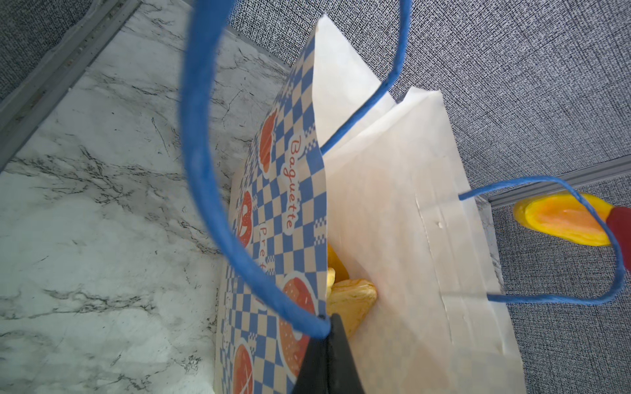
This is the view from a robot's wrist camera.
(1) Side offset from my fingertips to the paper bag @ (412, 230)? Tell me briefly.
Solution: Around 3.2 inches to the right.
(2) With 8 inches more along my pointing direction, would I still be short of the paper bag? (Y/N)
Solution: N
